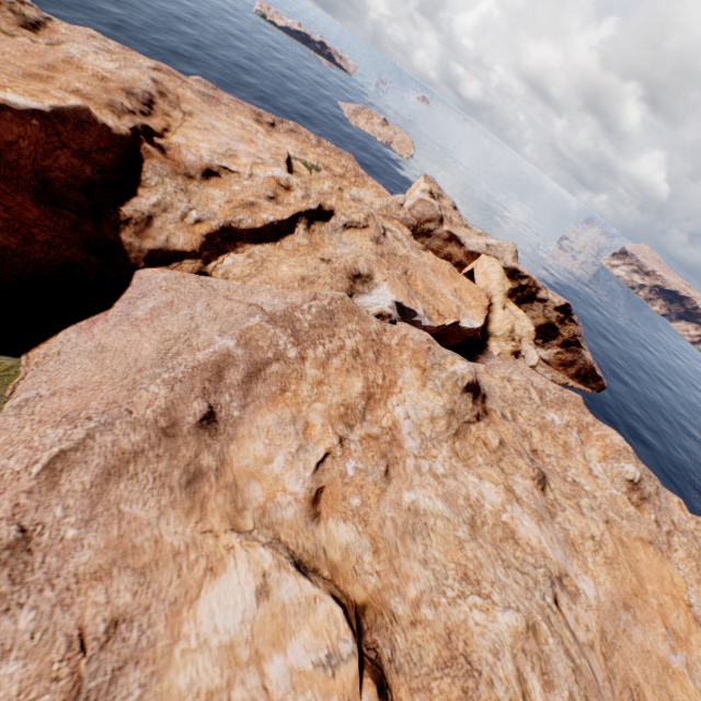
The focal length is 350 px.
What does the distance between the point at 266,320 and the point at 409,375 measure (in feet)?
36.8

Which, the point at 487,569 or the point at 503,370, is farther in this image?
the point at 503,370

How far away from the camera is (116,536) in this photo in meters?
11.3

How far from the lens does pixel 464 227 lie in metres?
70.3

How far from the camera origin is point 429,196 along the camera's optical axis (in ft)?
201

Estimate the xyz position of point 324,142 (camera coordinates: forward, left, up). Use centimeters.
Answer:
(5894, 433, 3490)

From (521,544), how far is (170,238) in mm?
29801

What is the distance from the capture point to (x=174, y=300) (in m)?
21.0

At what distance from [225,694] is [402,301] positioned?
26489mm

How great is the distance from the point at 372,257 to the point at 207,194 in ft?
50.2

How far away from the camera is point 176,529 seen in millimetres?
12352

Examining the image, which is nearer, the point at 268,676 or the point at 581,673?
the point at 268,676

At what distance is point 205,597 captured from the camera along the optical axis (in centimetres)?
1145

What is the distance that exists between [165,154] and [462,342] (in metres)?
43.1

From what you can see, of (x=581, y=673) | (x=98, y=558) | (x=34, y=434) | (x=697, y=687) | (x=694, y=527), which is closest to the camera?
(x=98, y=558)

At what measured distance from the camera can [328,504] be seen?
54.7 feet

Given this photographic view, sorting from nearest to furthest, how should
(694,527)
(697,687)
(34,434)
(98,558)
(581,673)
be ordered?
(98,558) < (34,434) < (581,673) < (697,687) < (694,527)

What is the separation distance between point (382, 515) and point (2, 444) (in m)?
15.9

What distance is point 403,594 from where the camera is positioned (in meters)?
15.3

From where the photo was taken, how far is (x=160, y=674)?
32.3 feet

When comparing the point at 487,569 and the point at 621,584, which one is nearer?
the point at 487,569

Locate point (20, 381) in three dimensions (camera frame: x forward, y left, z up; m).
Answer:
(14.82, 13.96, -1.32)

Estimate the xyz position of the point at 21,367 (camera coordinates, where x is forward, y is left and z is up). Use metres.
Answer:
(15.41, 14.47, -0.75)
